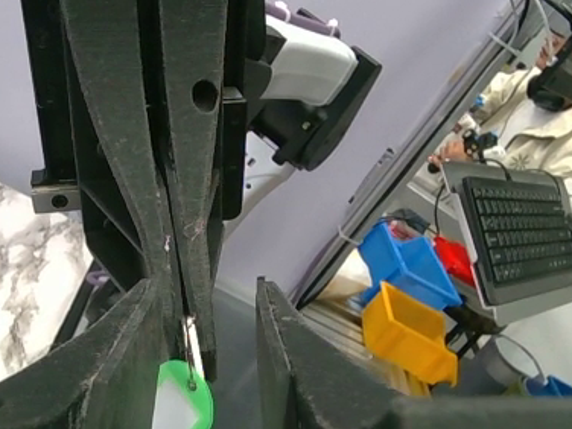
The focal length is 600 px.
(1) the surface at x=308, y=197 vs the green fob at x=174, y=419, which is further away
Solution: the surface at x=308, y=197
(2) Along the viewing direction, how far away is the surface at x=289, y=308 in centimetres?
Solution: 12 centimeters
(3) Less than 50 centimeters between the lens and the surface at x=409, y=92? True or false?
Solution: false
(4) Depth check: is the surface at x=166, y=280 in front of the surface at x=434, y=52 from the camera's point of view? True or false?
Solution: true
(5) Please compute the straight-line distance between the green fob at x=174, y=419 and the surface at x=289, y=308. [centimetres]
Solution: 5 centimeters
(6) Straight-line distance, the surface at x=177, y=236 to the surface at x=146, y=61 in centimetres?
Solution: 5 centimeters
